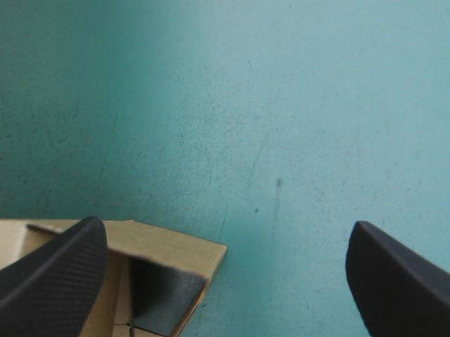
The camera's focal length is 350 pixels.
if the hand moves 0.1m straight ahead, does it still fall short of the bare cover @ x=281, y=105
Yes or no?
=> Yes
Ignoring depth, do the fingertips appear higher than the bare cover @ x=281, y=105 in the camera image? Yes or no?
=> No
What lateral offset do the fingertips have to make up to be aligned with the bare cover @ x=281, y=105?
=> 0.064m right
